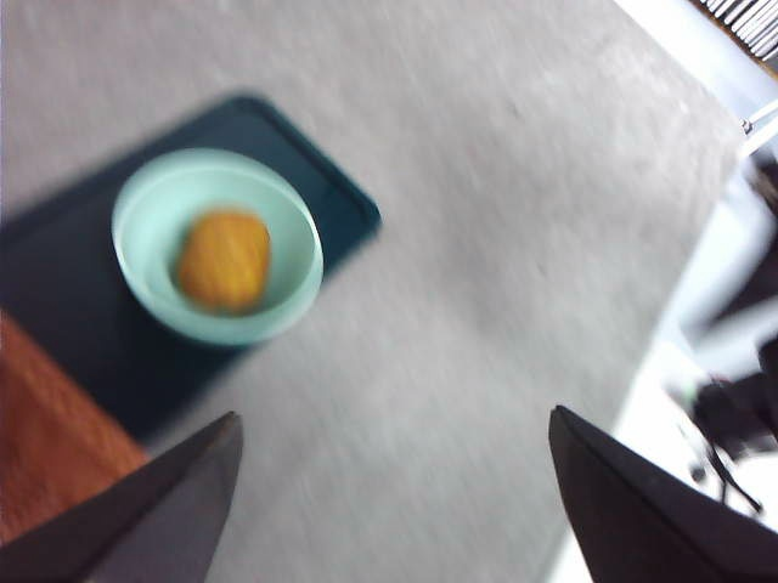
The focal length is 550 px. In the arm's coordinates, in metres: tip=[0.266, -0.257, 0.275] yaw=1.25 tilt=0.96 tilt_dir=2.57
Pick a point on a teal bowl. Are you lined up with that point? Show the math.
Teal bowl: pixel (182, 185)
Going straight down, the gripper lands at: (257, 556)
Gap right in the picture ≈ -0.083 m
Gap up in the picture ≈ 0.213 m
Picture right, in the arm's axes = (cos(yaw), sin(yaw)) = (cos(1.25), sin(1.25)) = (0.315, 0.949)
Picture up, in the arm's axes = (-sin(yaw), cos(yaw)) = (-0.949, 0.315)
Move = gap right × picture right + gap up × picture up = -0.083 × (0.315, 0.949) + 0.213 × (-0.949, 0.315) = (-0.228, -0.012) m
Goal = tip + move = (0.266, -0.257) + (-0.228, -0.012) = (0.038, -0.269) m
Length of the move = √((-0.228)² + (-0.012)²) = 0.228 m
Lined up (within 0.02 m)? 0.228 ≥ 0.02, so no
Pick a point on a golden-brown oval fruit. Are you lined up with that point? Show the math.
Golden-brown oval fruit: pixel (225, 258)
Going straight down, the gripper lands at: (257, 556)
Gap right in the picture ≈ -0.049 m
Gap up in the picture ≈ 0.162 m
Picture right, in the arm's axes = (cos(yaw), sin(yaw)) = (cos(1.25), sin(1.25)) = (0.315, 0.949)
Picture up, in the arm's axes = (-sin(yaw), cos(yaw)) = (-0.949, 0.315)
Move = gap right × picture right + gap up × picture up = -0.049 × (0.315, 0.949) + 0.162 × (-0.949, 0.315) = (-0.169, 0.005) m
Goal = tip + move = (0.266, -0.257) + (-0.169, 0.005) = (0.097, -0.252) m
Length of the move = √((-0.169)² + 0.005²) = 0.169 m
Lined up (within 0.02 m)? 0.169 ≥ 0.02, so no
